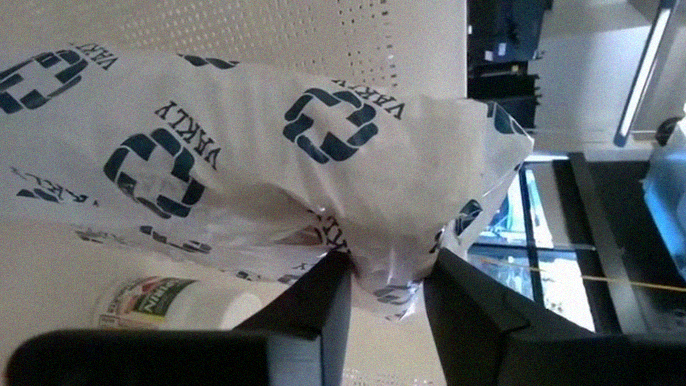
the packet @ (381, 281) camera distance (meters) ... 0.091
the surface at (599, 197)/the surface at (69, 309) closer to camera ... surface at (69, 309)
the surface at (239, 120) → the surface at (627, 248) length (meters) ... 3.699
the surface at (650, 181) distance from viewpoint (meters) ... 2.975
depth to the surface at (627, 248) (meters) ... 2.874
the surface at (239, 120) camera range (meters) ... 0.086
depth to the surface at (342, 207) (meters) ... 0.080
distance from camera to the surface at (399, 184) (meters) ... 0.082
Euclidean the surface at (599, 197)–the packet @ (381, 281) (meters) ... 3.894
